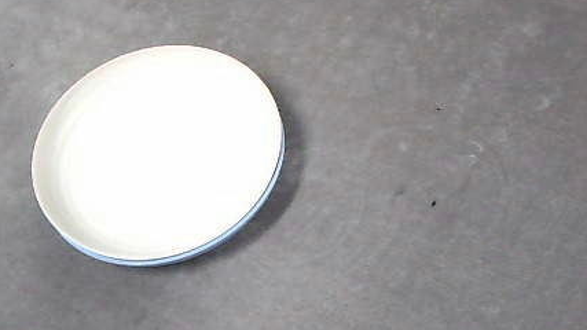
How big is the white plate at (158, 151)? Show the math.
Physical size ≈ 19.9 cm
Edge pixels: (44, 212), (272, 98)
Size in the image = √((272 - 44)² + (212 - 98)²) = 255 px
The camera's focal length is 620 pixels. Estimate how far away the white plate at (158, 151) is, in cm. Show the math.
Distance from the camera = focal length · physical size / size in the image = 620 · 19.9 / 255 = 48.4 cm
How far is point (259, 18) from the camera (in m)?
0.581
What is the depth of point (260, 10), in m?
0.586
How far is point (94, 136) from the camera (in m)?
0.532
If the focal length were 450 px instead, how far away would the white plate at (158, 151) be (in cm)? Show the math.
Distance from the camera = focal length · physical size / size in the image = 450 · 19.9 / 255 = 35.1 cm
